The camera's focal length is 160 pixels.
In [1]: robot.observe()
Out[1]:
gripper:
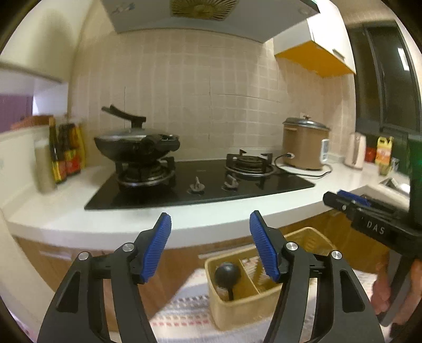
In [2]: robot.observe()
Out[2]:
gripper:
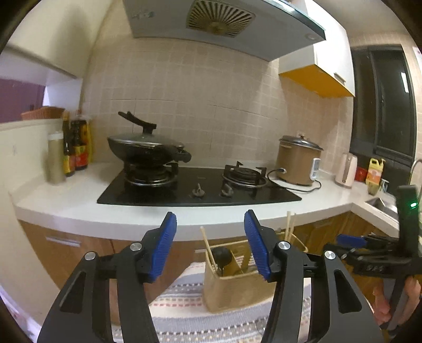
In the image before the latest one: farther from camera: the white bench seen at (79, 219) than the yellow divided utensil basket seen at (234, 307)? Yes
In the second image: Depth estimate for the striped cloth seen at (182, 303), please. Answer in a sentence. The distance between the lens and the striped cloth seen at (182, 303) is 25.4cm.
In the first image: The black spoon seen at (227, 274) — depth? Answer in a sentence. From the lens, the black spoon seen at (227, 274) is about 17.8cm away.
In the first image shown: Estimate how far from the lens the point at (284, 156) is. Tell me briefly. The camera is separated from the point at (284, 156) by 74.0cm.
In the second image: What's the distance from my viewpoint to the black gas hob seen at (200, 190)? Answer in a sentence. The camera's distance to the black gas hob seen at (200, 190) comes out to 51.6cm.
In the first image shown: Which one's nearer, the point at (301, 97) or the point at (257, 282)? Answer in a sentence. Comparing the point at (301, 97) with the point at (257, 282), the nearer to the camera is the point at (257, 282).
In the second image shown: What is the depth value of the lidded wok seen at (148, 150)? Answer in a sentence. From where the picture was taken, the lidded wok seen at (148, 150) is about 46.5cm away.
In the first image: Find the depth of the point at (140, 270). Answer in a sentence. The range from the camera to the point at (140, 270) is 6.3cm.
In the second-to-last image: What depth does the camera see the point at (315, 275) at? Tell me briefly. The point at (315, 275) lies at roughly 6.2cm from the camera.
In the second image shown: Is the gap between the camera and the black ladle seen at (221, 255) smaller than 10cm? No
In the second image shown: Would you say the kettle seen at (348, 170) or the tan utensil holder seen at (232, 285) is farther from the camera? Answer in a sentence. Between the kettle seen at (348, 170) and the tan utensil holder seen at (232, 285), the object deeper in the scene is the kettle.
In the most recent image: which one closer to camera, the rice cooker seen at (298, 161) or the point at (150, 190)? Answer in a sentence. Between the point at (150, 190) and the rice cooker seen at (298, 161), the nearer to the camera turns out to be the point at (150, 190).
